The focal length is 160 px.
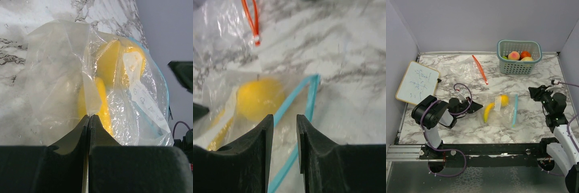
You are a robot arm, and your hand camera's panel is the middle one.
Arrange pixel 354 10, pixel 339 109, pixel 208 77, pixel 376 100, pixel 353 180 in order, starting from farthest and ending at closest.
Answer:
pixel 208 77
pixel 354 10
pixel 339 109
pixel 376 100
pixel 353 180

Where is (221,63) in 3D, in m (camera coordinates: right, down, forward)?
(-0.204, -0.098, 0.477)

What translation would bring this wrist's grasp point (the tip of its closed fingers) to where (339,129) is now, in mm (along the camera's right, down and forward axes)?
(77, 29, 80)

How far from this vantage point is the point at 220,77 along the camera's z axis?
0.46m

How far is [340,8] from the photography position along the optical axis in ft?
0.98

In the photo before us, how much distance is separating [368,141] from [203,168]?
0.699ft

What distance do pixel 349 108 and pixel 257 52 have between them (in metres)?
0.27

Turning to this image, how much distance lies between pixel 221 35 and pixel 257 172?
56.4cm

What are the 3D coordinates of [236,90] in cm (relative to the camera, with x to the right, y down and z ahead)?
(-13.2, -1.5, 39.4)

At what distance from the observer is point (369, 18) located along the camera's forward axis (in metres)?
0.26

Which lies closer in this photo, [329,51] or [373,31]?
[373,31]

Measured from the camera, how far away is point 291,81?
307 mm

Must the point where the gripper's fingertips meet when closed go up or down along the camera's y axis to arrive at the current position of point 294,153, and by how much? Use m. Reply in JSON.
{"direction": "down", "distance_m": 0.074}

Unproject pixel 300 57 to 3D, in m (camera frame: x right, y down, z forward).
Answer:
(0.022, -0.078, 0.314)

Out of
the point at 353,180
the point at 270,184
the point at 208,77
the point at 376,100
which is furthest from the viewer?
the point at 208,77

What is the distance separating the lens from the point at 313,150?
0.07m

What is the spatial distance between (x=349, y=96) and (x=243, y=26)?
0.39 meters

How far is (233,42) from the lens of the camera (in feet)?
1.57

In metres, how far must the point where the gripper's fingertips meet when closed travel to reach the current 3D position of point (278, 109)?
0.11

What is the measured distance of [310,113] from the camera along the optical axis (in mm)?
260

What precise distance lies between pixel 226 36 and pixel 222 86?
0.607 ft

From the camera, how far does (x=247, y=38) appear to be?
44.1cm

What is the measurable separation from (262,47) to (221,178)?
37.7 cm

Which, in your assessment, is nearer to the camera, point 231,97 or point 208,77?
point 231,97

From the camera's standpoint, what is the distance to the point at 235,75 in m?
0.42

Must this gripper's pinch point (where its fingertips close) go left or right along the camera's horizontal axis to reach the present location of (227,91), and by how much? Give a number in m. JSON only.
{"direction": "left", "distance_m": 0.156}

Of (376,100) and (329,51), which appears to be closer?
(376,100)
